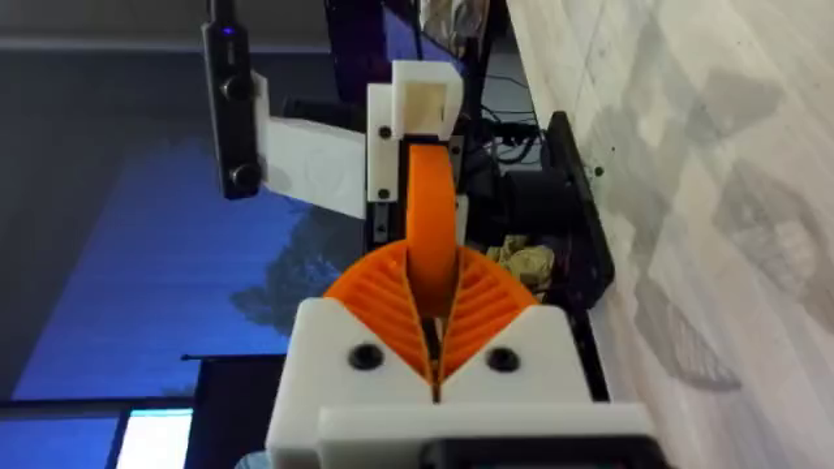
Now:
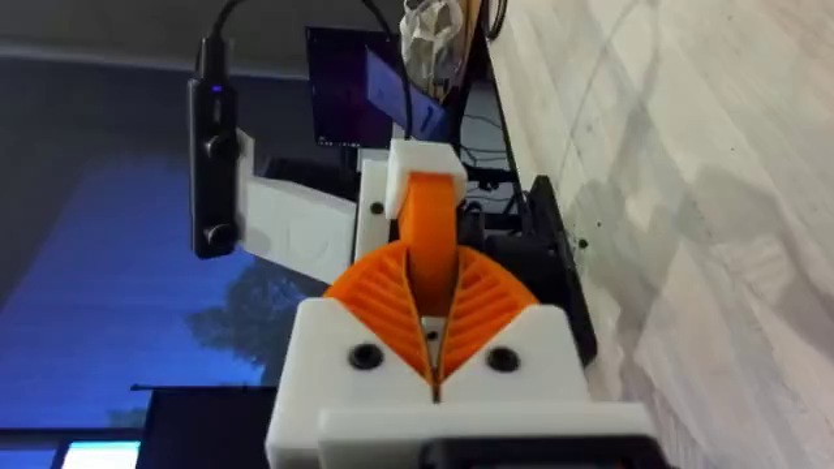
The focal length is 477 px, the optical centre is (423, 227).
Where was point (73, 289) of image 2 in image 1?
[122, 269]
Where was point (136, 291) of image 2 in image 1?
[179, 268]
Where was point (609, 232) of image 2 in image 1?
[622, 155]
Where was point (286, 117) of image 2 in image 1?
[310, 93]
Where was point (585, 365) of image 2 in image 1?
[604, 291]
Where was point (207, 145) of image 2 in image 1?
[224, 87]
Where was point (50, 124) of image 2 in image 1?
[88, 113]
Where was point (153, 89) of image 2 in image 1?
[180, 73]
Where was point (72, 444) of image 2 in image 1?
[132, 412]
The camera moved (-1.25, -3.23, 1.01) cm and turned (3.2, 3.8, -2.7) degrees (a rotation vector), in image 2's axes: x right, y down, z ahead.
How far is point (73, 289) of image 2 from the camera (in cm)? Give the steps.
Match in image 1: (122, 269)
Lens distortion: small
Corrected for the turn = (122, 269) rotated by (-3.2, -3.8, 2.7) degrees = (71, 283)
Parallax in y = 283 - 289 = -6 px, too small to triangulate
Depth ≈ 219.8 cm
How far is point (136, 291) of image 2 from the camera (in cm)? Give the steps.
Match in image 1: (179, 268)
Lens distortion: small
Corrected for the turn = (179, 268) rotated by (-3.2, -3.8, 2.7) degrees = (134, 284)
Parallax in y = 284 - 291 = -7 px, too small to triangulate
Depth ≈ 223.7 cm
